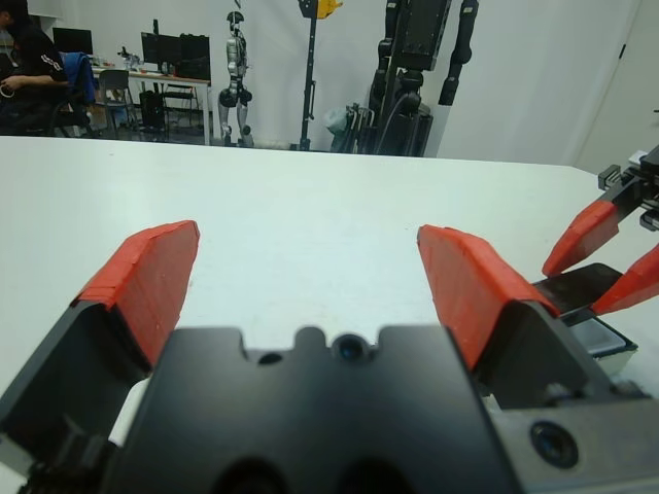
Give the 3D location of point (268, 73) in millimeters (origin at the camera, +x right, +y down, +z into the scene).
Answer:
(-356, -1545, 2563)

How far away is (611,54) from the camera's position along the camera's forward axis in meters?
2.261

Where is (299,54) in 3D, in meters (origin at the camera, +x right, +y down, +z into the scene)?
(-0.098, -1.659, 2.489)

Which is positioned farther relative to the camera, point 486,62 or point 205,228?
point 486,62

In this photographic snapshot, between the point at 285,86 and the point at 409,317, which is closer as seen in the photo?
the point at 409,317

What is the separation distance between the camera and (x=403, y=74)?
1381mm

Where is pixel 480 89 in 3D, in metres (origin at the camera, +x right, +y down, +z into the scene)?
(1.322, -1.336, 2.408)

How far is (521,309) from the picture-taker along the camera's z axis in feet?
0.235

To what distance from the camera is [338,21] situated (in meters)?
2.366

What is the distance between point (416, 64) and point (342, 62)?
1.397 meters

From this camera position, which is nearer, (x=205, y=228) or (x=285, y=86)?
(x=205, y=228)

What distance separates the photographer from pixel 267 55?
2.502 meters

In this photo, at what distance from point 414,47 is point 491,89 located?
153.5 cm

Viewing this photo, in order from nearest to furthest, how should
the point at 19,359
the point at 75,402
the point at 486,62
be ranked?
the point at 75,402 < the point at 19,359 < the point at 486,62

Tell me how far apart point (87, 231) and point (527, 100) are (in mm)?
3138

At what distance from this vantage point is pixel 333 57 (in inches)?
97.77

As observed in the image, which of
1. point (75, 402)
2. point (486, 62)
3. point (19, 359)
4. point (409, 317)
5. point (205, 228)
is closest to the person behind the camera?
point (75, 402)

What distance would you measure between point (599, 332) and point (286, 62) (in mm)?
2876

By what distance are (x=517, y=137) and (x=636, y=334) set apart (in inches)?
116.32

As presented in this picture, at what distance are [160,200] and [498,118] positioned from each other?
2.921 metres

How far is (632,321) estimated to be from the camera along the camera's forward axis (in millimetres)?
254

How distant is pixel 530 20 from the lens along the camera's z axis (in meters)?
2.191

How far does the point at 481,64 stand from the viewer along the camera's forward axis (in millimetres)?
2329
